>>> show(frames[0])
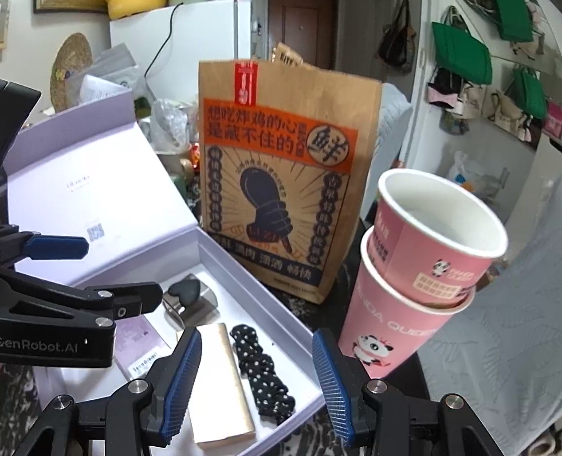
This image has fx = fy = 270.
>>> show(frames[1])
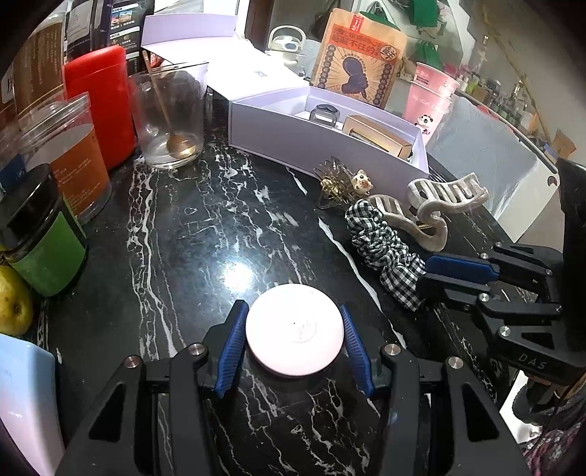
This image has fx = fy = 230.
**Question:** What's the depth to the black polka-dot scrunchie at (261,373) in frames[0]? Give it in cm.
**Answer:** 19.8cm

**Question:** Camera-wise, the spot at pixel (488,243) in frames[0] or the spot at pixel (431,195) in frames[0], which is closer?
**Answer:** The spot at pixel (488,243) in frames[0]

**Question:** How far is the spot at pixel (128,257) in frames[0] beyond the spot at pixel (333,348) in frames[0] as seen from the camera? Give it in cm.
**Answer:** 15.4cm

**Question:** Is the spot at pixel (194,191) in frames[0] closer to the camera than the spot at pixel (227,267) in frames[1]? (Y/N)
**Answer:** N

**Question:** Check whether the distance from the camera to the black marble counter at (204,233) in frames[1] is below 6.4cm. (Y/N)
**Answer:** N

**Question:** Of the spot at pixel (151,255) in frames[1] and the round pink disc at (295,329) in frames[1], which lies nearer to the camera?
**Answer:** The round pink disc at (295,329) in frames[1]

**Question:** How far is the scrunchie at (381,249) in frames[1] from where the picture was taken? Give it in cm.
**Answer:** 14.6cm

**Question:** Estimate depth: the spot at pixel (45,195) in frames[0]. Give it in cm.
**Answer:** 24.6cm

